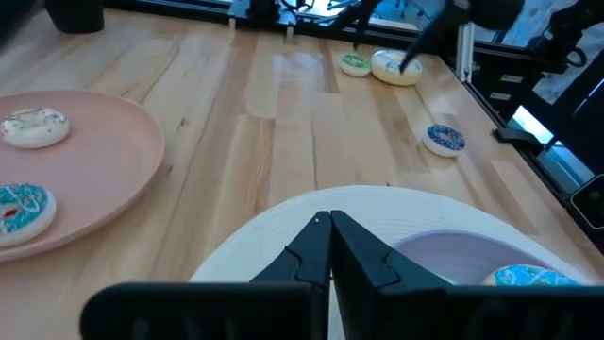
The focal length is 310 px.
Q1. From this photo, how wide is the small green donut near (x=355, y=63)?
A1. A gripper closing on the small green donut near (x=355, y=63) needs an opening of about 2.0 inches.

